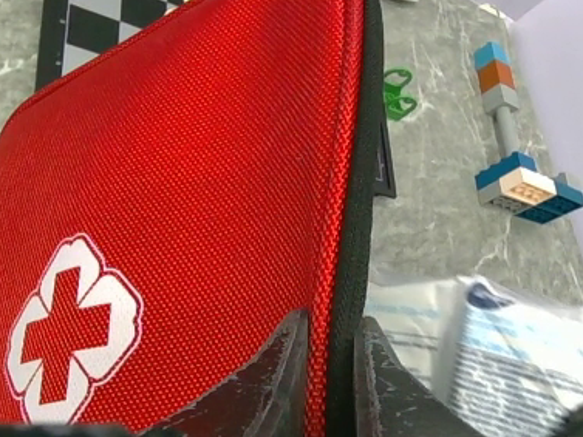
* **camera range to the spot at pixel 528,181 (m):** 0.654
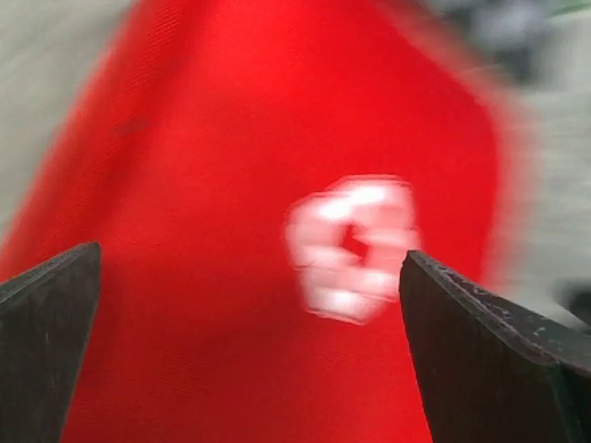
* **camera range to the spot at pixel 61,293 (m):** 0.119
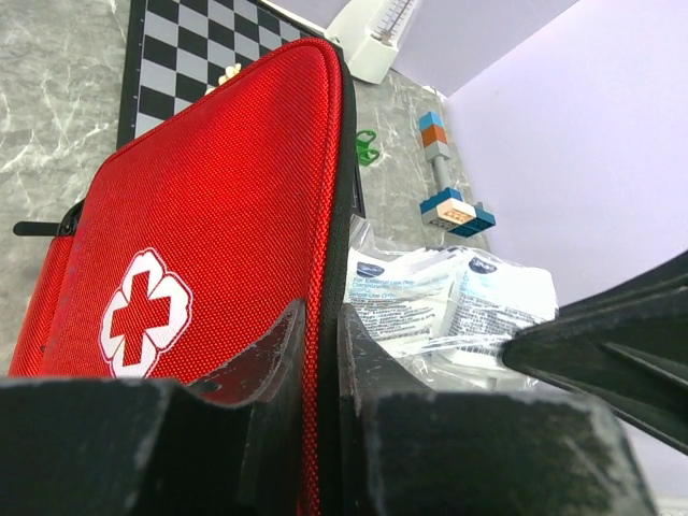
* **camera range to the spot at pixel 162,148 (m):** 0.228
